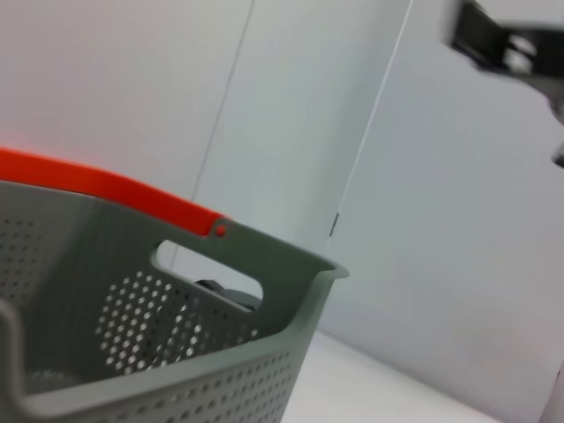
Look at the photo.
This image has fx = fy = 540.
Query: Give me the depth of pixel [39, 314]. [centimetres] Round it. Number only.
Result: 45
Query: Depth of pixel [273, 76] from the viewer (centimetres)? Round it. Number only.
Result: 65
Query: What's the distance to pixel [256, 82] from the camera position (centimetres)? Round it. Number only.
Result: 62
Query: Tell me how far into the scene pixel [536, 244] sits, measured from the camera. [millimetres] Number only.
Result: 772
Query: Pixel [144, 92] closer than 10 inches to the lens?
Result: nope
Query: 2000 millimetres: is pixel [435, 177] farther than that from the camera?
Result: nope
